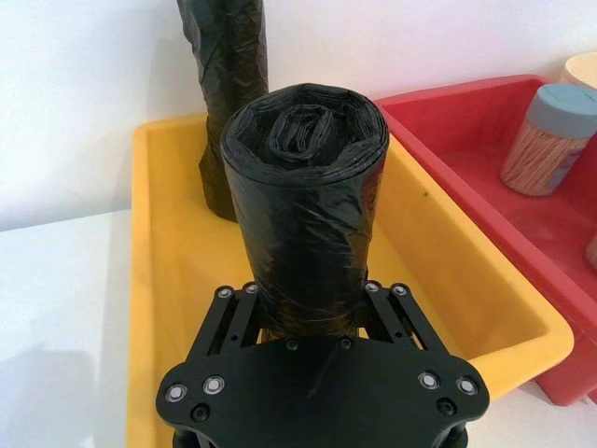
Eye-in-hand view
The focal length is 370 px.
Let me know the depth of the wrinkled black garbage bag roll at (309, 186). roughly 0.09 m
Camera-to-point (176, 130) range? roughly 0.28 m
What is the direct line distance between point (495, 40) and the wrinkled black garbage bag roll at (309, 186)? roughly 0.33 m
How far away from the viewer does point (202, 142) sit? roughly 0.29 m
